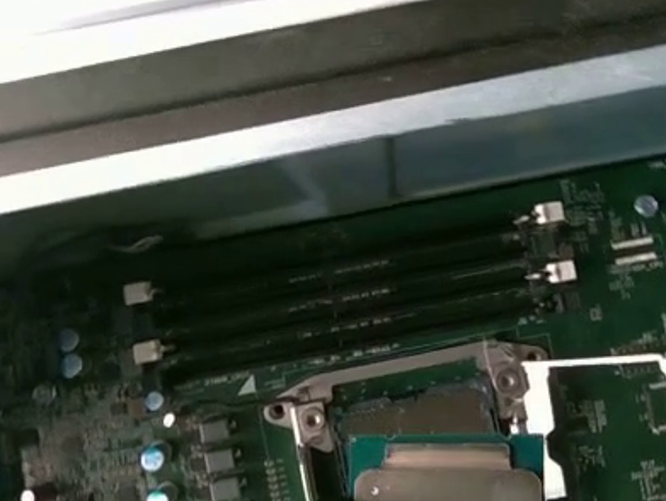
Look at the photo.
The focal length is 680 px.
depth of the surface at x=634, y=29 (mm): 94
the surface at x=116, y=484 observed depth (mm): 249
direct distance the surface at x=278, y=486–the surface at x=116, y=484 (mm): 58
